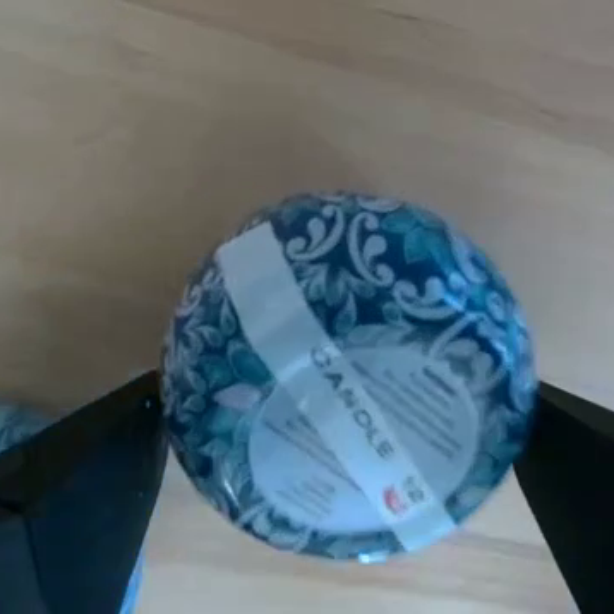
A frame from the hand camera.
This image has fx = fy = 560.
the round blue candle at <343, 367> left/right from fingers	Left by 3 mm
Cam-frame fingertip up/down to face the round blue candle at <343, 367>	Up
